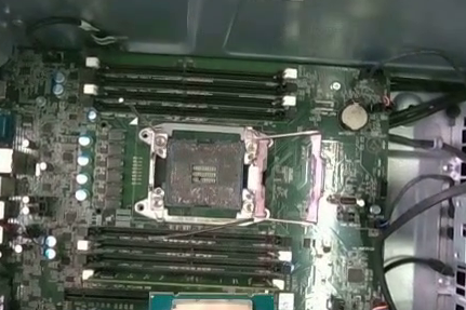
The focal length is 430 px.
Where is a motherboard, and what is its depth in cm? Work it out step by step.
Pixel: (176, 174)
Edge pixels: (8, 218), (376, 229)
Size in the image = sqrt((376 - 8)^2 + (229 - 218)^2) = 368 px
True size: about 28.2 cm
Depth = focal length * true size / size in the image = 430 * 28.2 / 368 = 33.0 cm
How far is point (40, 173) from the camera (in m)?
0.325
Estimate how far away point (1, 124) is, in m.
0.319
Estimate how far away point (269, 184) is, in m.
0.331
